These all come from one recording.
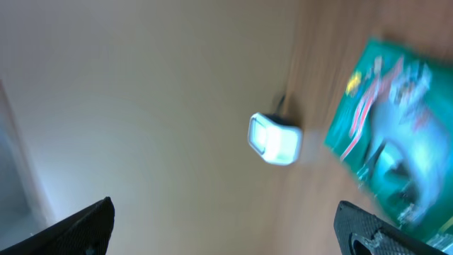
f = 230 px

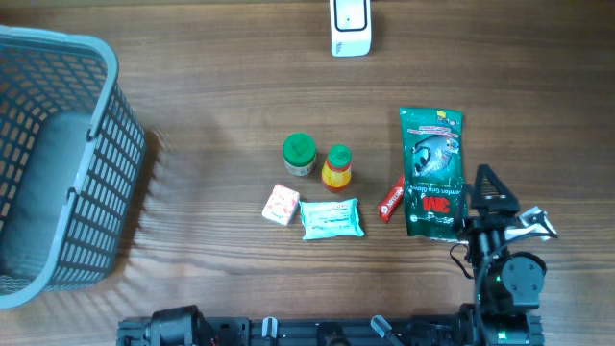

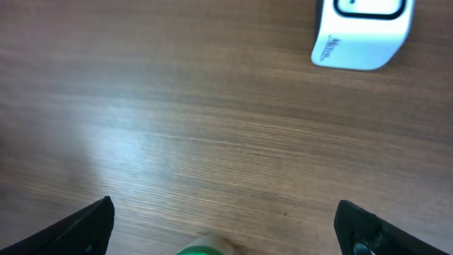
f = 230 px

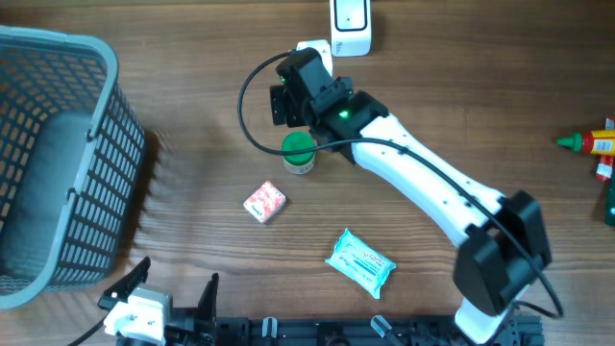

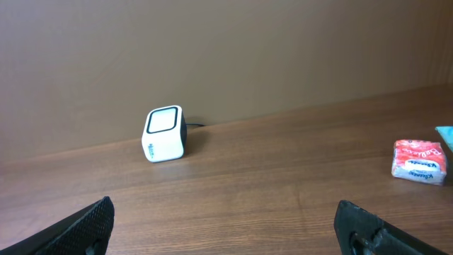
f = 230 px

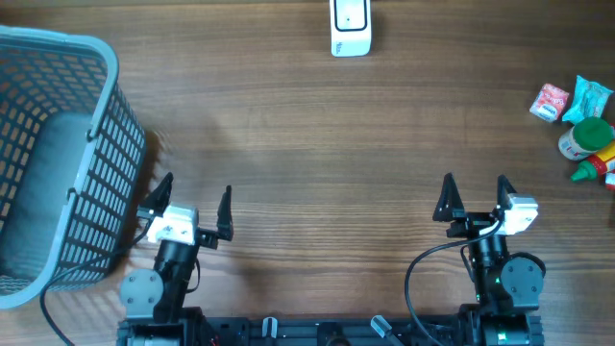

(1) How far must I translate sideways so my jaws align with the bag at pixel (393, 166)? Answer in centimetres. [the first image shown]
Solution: 15.0 cm to the right
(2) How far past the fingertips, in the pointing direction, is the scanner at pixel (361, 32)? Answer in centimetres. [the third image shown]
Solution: 19.8 cm
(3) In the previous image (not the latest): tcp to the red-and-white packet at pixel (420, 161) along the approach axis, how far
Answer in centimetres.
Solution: 20.8 cm
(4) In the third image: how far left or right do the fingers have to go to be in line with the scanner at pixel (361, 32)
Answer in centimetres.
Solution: 14.8 cm to the right
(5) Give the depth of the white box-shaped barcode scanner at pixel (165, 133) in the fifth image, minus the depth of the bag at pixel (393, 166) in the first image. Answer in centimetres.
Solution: 30.6 cm
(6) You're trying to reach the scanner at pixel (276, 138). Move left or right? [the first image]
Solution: right
